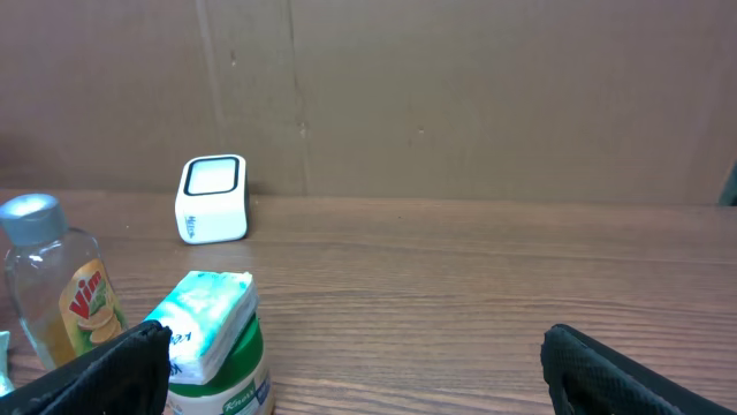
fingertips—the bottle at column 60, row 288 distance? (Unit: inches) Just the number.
10.3
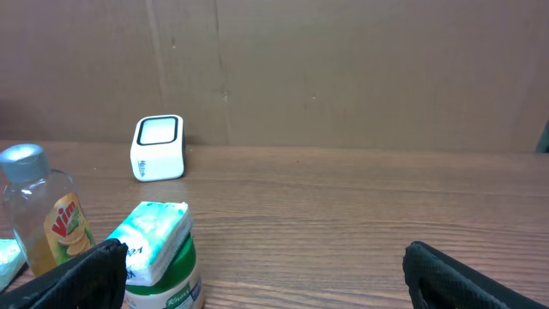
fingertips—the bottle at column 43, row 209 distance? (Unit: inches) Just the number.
10.3
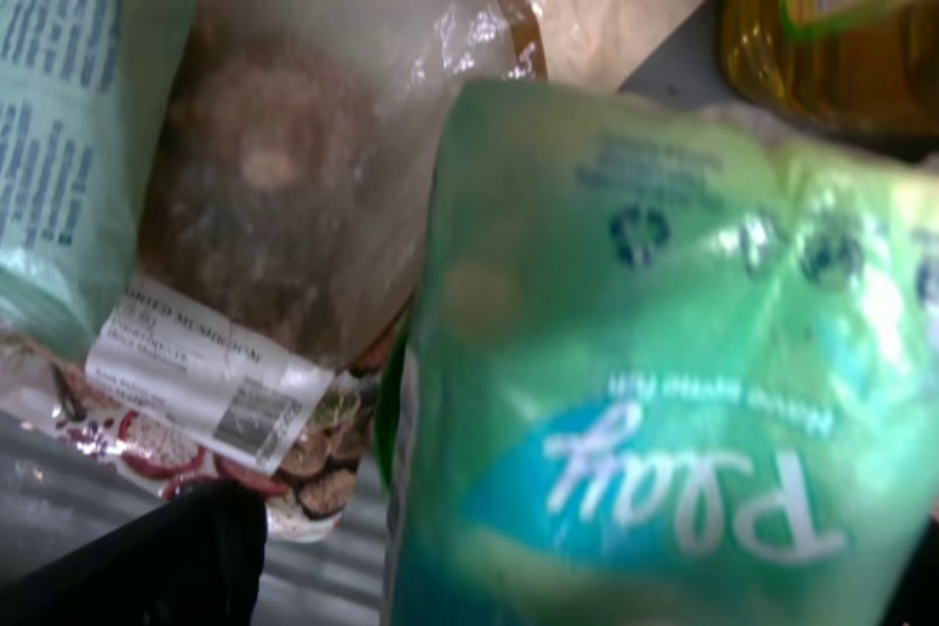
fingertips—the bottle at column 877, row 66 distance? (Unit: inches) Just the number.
3.9
